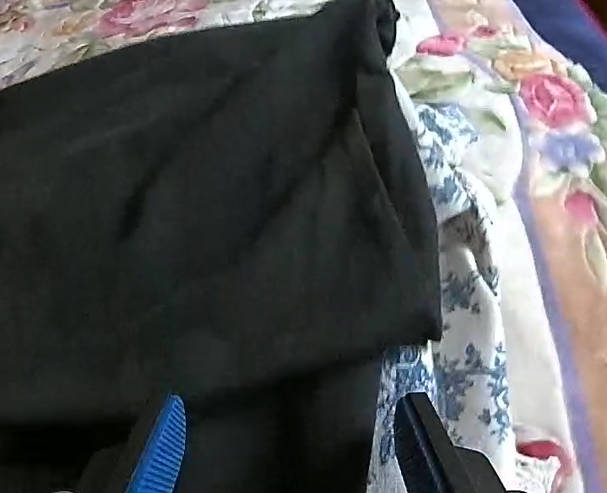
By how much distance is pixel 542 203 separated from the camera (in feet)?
1.766

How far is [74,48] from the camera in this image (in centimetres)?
93.9

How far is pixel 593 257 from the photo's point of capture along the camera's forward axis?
1.586 ft

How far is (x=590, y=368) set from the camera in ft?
1.368

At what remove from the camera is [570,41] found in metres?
0.751

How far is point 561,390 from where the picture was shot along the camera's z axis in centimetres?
41.0

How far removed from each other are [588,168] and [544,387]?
28.8 cm

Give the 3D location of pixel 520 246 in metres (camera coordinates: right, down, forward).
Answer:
(0.221, -0.001, 0.508)

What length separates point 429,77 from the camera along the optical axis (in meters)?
0.708

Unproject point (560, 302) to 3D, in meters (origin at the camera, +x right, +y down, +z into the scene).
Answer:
(0.245, 0.052, 0.462)

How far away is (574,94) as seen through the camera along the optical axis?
0.652 metres

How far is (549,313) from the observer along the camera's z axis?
458mm

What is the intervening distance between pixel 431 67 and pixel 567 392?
500mm

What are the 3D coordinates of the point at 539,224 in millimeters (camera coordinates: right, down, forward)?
(249, -25, 521)
